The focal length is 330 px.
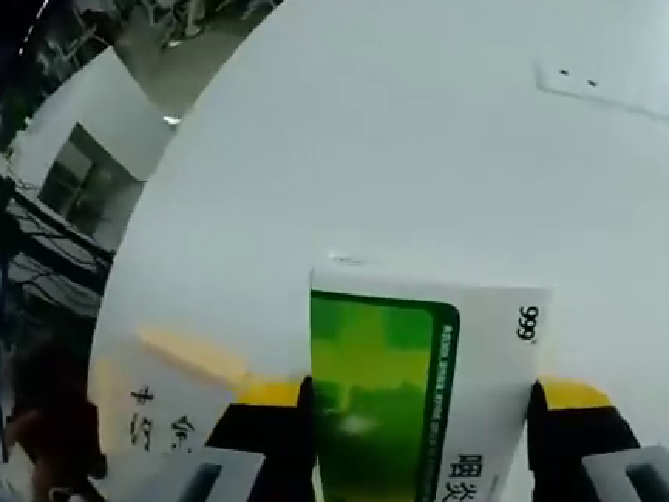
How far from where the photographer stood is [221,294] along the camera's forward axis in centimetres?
26.7

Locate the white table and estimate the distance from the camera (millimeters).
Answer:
(541, 169), 217 millimeters

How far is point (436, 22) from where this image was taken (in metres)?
0.340

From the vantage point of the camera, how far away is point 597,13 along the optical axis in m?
0.277

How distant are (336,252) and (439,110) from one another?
0.162 m

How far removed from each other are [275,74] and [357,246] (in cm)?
27.9

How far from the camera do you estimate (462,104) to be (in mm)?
267

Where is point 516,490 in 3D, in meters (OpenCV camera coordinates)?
(0.100, 0.155, 0.142)

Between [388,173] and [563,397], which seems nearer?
[563,397]

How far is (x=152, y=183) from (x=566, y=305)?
45.7 cm

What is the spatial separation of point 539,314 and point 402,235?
154 mm

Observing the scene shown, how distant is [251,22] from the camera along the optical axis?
232.0 centimetres

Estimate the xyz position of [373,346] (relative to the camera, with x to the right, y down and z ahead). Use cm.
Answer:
(1.1, 3.0, 9.8)

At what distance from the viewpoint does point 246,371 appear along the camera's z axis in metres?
0.229

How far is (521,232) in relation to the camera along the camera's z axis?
8.05 inches

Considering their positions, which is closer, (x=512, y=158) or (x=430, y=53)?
(x=512, y=158)

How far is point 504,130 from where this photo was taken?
24.1 cm

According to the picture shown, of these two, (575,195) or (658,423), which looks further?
(575,195)
